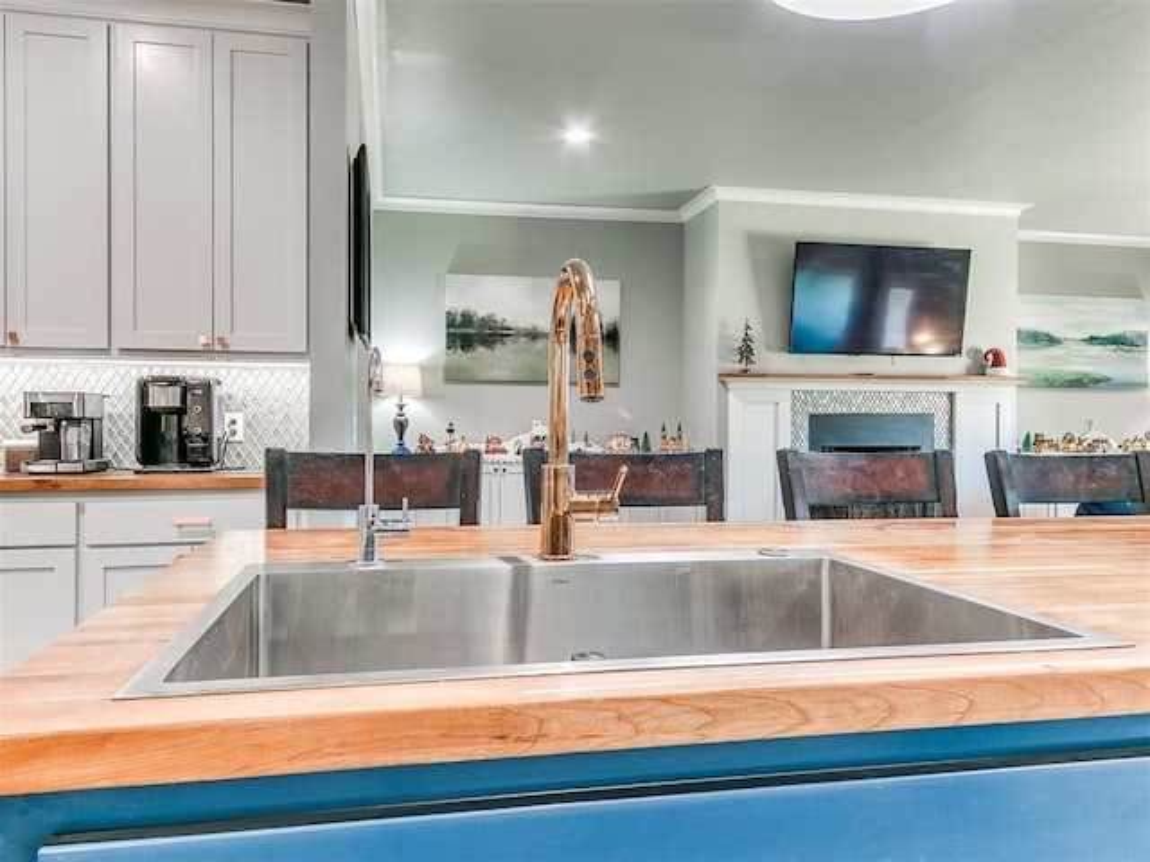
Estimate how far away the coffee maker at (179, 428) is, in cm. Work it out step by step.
Opposite edges: (178, 375), (178, 470)
True size: about 31.6 cm
Size in pixels = 470 - 375 = 95 px
Focal length: about 800 px
Depth = focal length * true size / size in pixels = 800 * 31.6 / 95 = 266.1 cm
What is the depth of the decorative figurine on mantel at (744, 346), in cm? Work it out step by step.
Opposite edges: (747, 319), (747, 373)
True size: about 36.1 cm
Size in pixels = 373 - 319 = 54 px
Depth = focal length * true size / size in pixels = 800 * 36.1 / 54 = 534.8 cm
